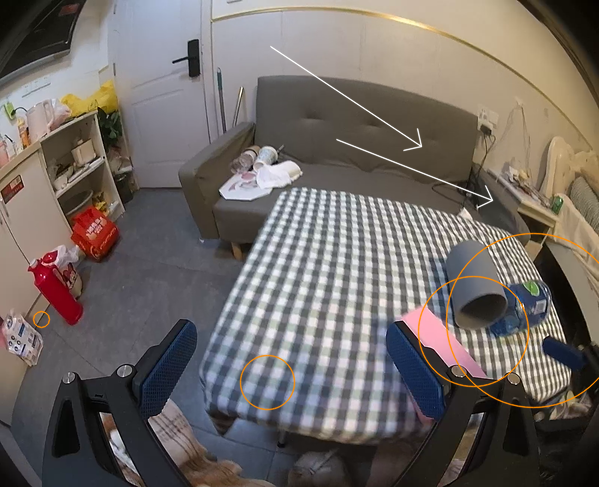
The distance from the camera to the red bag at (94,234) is 93 cm.
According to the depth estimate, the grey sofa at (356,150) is 100 cm from the camera.
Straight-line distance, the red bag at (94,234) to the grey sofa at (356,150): 147 cm.
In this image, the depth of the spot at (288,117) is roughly 99 cm.
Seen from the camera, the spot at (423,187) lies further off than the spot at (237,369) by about 75 cm.
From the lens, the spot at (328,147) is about 103 cm away.
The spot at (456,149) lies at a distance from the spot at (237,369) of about 129 cm.
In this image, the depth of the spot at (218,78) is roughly 85 cm.
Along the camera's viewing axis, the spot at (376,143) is 96 cm out.
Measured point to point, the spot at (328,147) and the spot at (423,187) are 50 cm apart.
